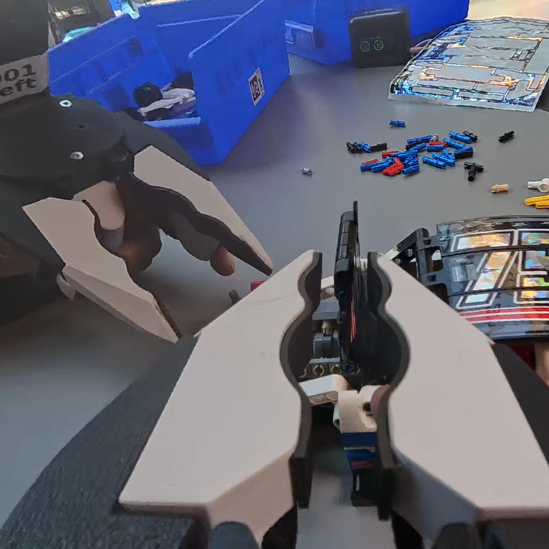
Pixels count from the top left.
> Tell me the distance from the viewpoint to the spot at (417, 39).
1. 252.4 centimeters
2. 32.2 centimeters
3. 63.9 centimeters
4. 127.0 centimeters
3. 63.9 centimeters
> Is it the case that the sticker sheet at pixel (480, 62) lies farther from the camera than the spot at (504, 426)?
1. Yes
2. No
1. Yes
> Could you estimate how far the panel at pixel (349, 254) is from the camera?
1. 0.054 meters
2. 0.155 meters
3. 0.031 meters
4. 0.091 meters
2. 0.155 meters
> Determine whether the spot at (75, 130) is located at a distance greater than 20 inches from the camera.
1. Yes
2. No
2. No
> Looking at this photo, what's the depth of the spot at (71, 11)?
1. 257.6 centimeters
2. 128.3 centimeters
1. 257.6 centimeters
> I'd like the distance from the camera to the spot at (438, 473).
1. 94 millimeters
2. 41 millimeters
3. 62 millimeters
3. 62 millimeters
